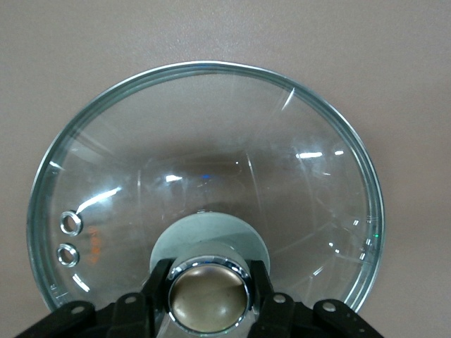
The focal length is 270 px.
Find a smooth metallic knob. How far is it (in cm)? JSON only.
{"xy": [208, 295], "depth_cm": 13.4}
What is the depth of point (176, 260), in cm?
14.5
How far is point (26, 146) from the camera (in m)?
0.17
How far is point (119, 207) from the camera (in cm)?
18.6
